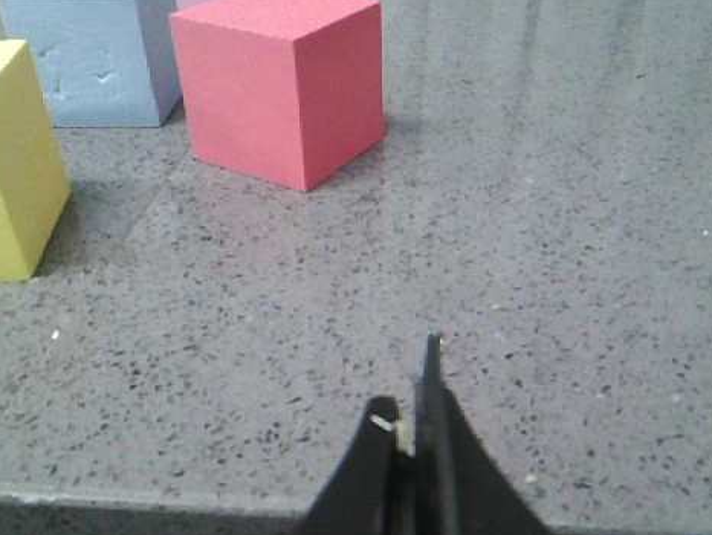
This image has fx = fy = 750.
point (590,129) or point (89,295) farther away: point (590,129)
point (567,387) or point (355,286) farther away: point (355,286)
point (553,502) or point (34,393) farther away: point (34,393)
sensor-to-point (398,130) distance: 34.7 cm
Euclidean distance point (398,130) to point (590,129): 9.0 cm
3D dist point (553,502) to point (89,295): 15.8 cm
